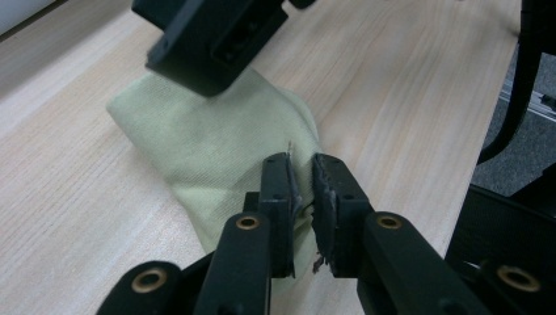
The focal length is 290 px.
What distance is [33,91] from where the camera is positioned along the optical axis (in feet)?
0.46

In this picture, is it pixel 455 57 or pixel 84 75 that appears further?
pixel 455 57

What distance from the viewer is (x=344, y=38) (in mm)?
169

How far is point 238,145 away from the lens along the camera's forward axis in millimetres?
98

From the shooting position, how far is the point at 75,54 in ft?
0.49

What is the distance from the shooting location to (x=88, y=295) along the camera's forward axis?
10.5 centimetres

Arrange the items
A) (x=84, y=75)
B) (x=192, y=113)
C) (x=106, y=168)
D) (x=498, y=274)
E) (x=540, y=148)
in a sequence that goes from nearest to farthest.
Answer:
(x=498, y=274), (x=192, y=113), (x=106, y=168), (x=84, y=75), (x=540, y=148)

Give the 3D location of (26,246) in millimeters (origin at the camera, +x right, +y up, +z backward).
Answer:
(-98, -34, -110)

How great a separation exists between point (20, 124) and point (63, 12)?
0.245 ft

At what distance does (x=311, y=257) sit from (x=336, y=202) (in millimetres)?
40

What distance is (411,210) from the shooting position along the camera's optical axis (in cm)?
12.6

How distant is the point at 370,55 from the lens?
16.4 cm

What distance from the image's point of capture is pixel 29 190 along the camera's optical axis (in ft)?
0.39

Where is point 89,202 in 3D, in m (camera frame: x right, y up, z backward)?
(-0.079, -0.019, -0.119)

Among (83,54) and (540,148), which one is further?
(540,148)

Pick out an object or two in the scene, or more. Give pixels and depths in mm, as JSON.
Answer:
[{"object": "pale green sock", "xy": [217, 143], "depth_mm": 97}]

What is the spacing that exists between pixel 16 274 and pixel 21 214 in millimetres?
24

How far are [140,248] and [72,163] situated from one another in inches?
2.03
